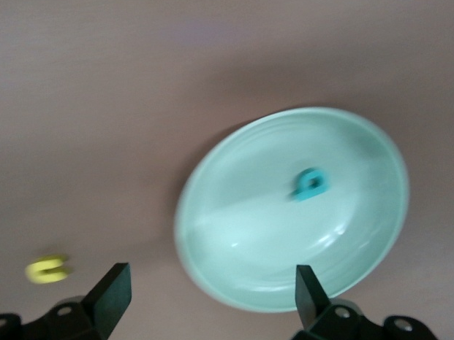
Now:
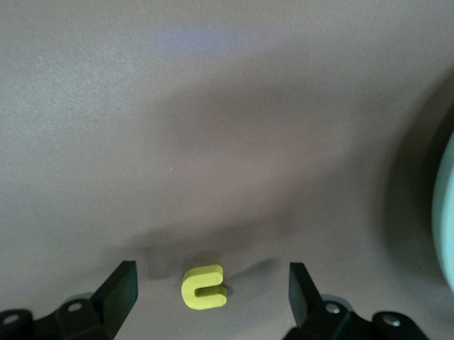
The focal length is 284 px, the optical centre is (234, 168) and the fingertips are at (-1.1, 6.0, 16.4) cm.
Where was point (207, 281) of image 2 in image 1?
[51, 265]
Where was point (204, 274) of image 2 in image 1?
[49, 260]
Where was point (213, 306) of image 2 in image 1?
[53, 281]
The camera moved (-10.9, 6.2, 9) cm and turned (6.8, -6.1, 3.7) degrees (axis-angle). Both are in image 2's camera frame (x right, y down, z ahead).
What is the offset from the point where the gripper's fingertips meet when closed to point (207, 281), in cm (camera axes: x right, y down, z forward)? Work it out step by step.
Match in image 1: (51, 265)
Lens distortion: small
Without the rotation = (51, 265) rotated by (-6.8, 6.1, -3.7) degrees = (91, 308)
Parallax in x = 91 - 207 = -116 px
Pixels from centre = 91 - 234 = -143 px
Depth = (focal length × move right - pixels from centre × move ahead) / parallax = (284 × (-10.9) - (-143) × 9) / (-116) = (-3095.6 - (-1287)) / (-116) = -1808.6 / (-116) = 15.6 cm
Right of the camera = (x - centre x) × depth / focal length = (207 - 234) × 15.6 / 284 = -1.5 cm
Down from the camera = (y - centre y) × depth / focal length = (281 - 168) × 15.6 / 284 = 6.2 cm
From the fingertips = (right, down, depth) - fingertips = (-1.5, 6.2, 15.6) - (-1.1, 6.0, 16.4) = (-0.4, 0.2, -0.8) cm
If I closed now, would that point be between the fingertips? yes
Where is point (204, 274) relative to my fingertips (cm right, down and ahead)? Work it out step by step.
Match in image 1: (49, 260)
Lens distortion: small
Without the rotation = (49, 260) rotated by (-6.8, 6.1, -3.7) degrees = (89, 303)
Parallax in x = 89 - 204 = -115 px
Pixels from centre = 89 - 234 = -145 px
Depth = (focal length × move right - pixels from centre × move ahead) / parallax = (284 × (-10.9) - (-145) × 9) / (-115) = (-3095.6 - (-1305)) / (-115) = -1790.6 / (-115) = 15.6 cm
Right of the camera = (x - centre x) × depth / focal length = (204 - 234) × 15.6 / 284 = -1.6 cm
Down from the camera = (y - centre y) × depth / focal length = (274 - 168) × 15.6 / 284 = 5.8 cm
From the fingertips = (right, down, depth) - fingertips = (-1.6, 5.8, 15.6) - (-1.1, 6.0, 16.4) = (-0.5, -0.2, -0.8) cm
If I closed now, would that point be between the fingertips? yes
